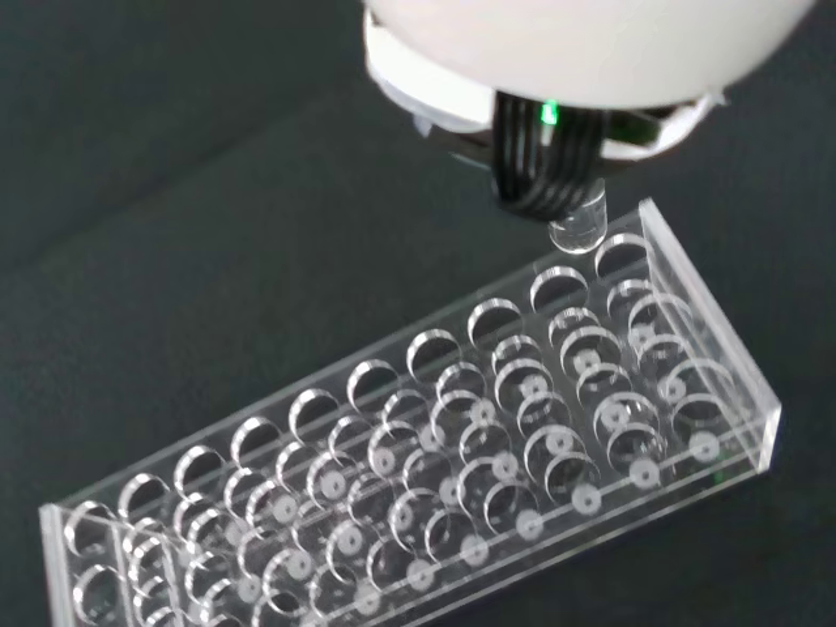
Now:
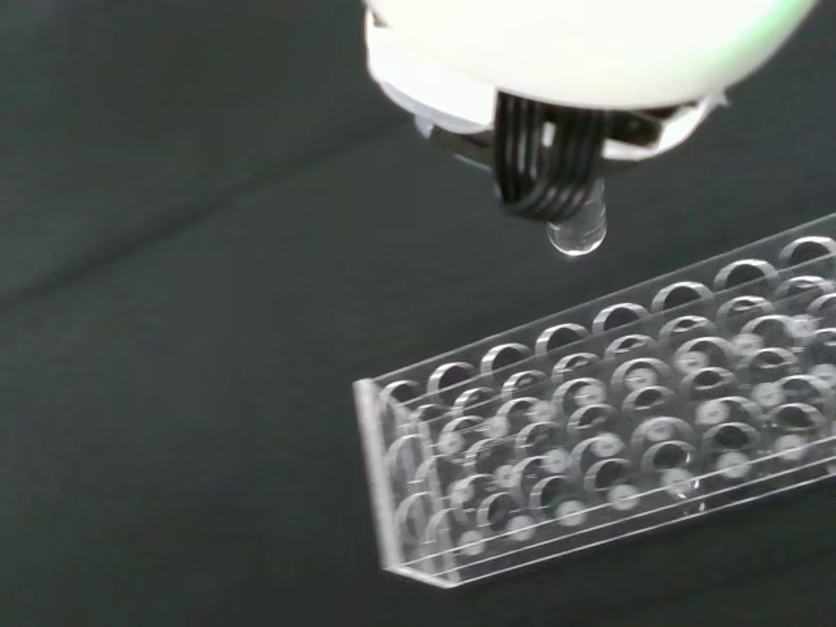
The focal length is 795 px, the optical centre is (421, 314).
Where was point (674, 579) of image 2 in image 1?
out of view
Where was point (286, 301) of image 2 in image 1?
[27, 406]
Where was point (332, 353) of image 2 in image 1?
[72, 462]
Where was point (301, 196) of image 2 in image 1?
[46, 287]
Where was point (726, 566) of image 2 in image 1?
out of view
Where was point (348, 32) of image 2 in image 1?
[99, 106]
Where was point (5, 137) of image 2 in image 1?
out of view
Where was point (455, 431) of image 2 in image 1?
[195, 541]
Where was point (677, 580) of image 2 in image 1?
out of view
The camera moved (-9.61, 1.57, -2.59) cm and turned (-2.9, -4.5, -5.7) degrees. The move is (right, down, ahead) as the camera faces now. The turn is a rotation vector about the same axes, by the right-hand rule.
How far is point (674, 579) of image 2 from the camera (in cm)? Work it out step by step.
Match in image 1: out of view, so can't triangulate
Estimated depth ≈ 33.6 cm
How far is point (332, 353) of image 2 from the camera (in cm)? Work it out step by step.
Match in image 1: (72, 462)
Lens distortion: small
Corrected for the turn = (72, 462) rotated by (2.9, 4.5, 5.7) degrees = (136, 386)
Shift in x = 136 - 332 = -196 px
Pixels from centre = 136 - 421 = -285 px
Depth = (focal length × move right - pixels from centre × move ahead) / shift = (795 × (-9.61) - (-285) × (-2.59)) / (-196) = (-7639.95 - 738.15) / (-196) = -8378.1 / (-196) = 42.7 cm
